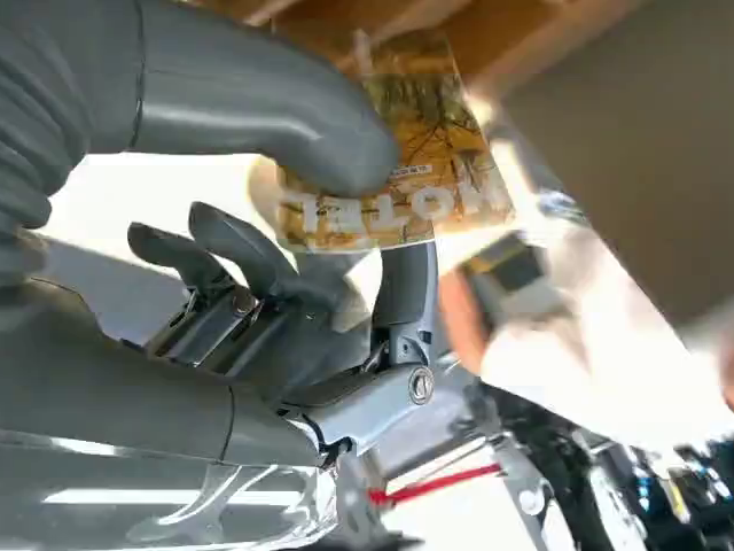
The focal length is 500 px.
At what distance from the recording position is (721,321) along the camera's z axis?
0.718 ft

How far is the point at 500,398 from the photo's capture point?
197.3cm

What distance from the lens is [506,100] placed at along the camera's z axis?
36.6 cm

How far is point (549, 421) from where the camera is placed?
1.937 m

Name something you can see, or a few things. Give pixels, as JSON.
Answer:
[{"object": "glossy yellow-brown card", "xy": [397, 148]}]
